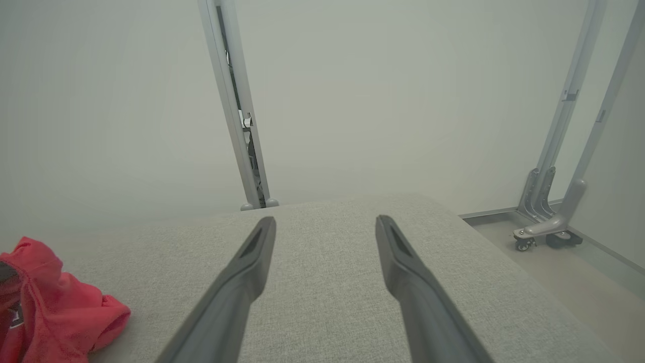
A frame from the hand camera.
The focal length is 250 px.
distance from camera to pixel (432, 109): 73.1 cm
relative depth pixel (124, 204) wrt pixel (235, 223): 26.7 cm
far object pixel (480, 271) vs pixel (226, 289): pixel (480, 271)
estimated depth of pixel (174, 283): 30.2 cm
